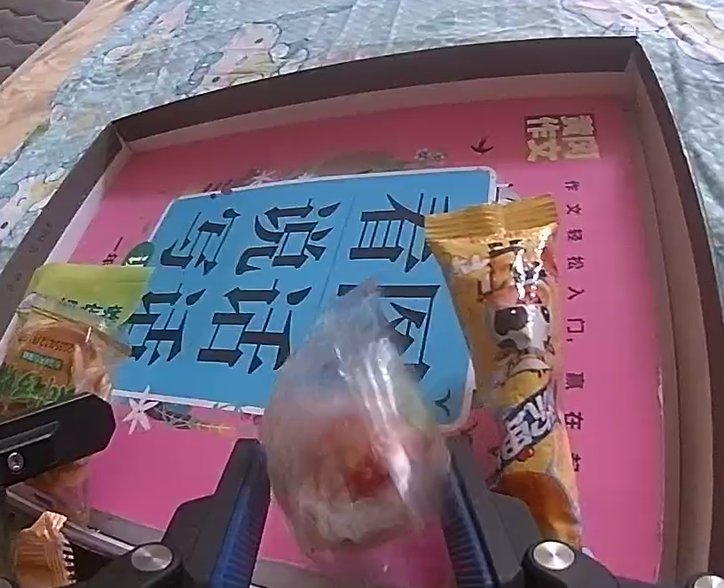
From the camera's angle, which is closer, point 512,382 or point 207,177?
point 512,382

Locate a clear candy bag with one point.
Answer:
[351,437]

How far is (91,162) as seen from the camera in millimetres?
293

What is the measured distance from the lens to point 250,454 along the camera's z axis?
0.358 feet

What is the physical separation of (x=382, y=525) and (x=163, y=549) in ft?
0.128

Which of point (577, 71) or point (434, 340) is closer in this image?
point (434, 340)

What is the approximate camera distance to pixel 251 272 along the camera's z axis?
0.717 feet

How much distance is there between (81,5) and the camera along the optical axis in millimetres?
725

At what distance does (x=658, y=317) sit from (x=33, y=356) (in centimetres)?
20.2

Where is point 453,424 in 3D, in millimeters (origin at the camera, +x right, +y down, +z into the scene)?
(27, 38, 153)

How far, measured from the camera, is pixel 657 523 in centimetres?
11.3

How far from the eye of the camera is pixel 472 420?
0.152m

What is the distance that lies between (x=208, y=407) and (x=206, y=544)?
10.9cm

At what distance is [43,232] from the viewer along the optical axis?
0.264 metres

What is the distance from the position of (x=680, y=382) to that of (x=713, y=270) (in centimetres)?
3.2

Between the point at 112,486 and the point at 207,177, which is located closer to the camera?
the point at 112,486

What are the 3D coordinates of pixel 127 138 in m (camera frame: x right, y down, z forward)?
(-0.147, -0.099, 0.311)

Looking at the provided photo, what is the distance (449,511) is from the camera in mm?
95
